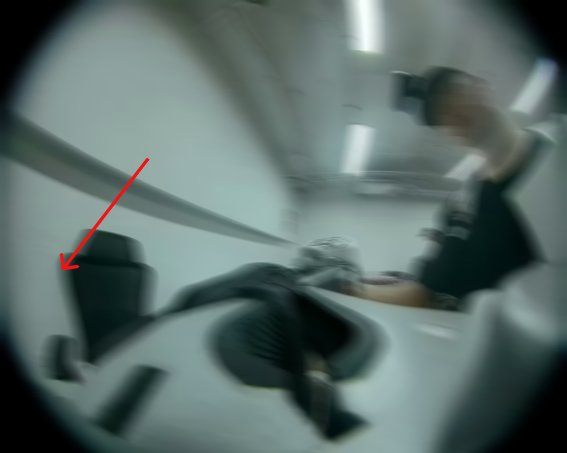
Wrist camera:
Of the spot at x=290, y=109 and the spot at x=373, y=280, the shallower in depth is the spot at x=290, y=109.
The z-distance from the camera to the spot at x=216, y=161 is 1.12 m.
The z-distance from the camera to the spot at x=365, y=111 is 1.56 m.
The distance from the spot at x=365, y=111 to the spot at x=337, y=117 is 0.47 m.
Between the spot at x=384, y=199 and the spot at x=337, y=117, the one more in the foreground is the spot at x=337, y=117.
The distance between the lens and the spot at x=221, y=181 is 1.19 m.
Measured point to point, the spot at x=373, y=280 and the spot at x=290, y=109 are 3.29 m apart.
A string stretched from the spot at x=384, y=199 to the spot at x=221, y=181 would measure 4.15 m.
